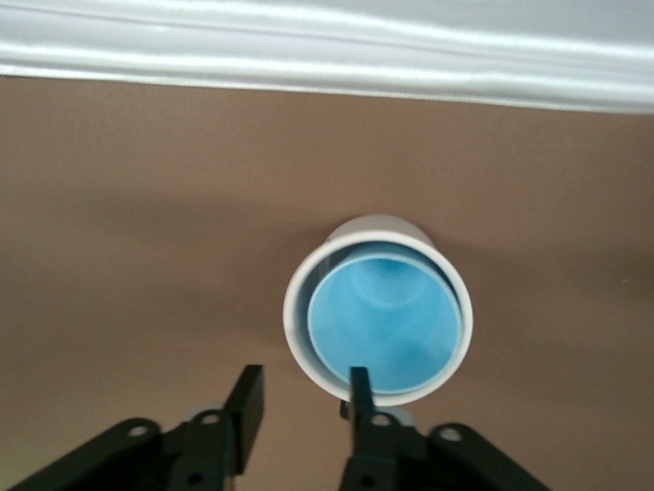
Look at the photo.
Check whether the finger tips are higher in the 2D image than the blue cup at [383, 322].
no
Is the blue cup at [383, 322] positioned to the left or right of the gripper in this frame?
right
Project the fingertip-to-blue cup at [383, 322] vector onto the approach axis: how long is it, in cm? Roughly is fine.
10
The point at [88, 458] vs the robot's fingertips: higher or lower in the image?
lower
